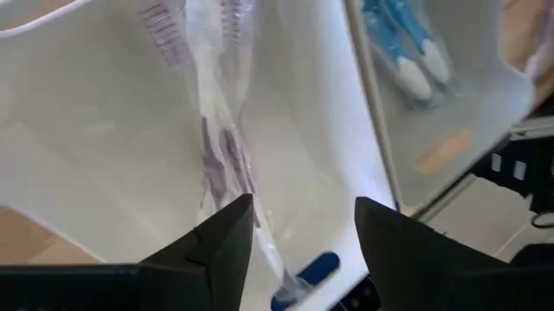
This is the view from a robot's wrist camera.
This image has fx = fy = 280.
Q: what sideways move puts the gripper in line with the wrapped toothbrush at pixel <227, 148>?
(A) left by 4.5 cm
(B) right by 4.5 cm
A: A
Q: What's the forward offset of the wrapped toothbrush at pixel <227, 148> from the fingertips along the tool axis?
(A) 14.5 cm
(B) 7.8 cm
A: B
